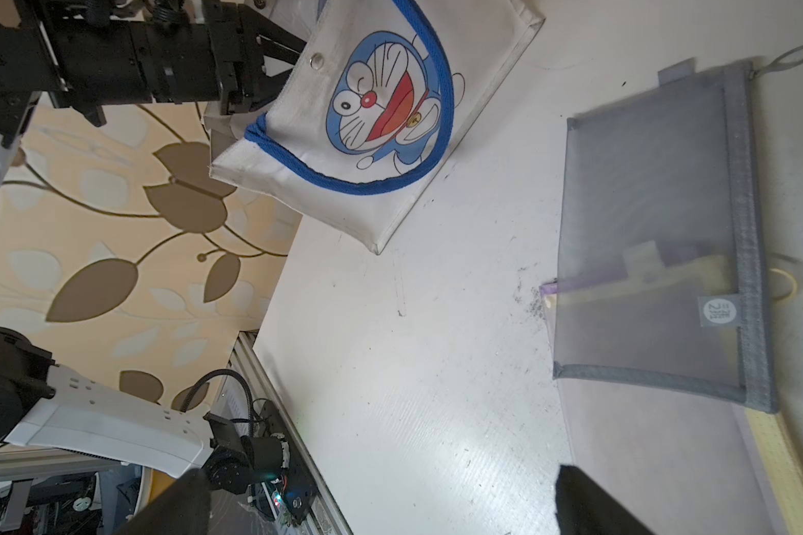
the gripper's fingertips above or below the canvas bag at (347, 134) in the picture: Below
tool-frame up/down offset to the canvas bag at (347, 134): Up 2.6 in
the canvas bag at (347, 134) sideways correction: Left 1.2 in
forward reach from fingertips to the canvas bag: 12.6 in
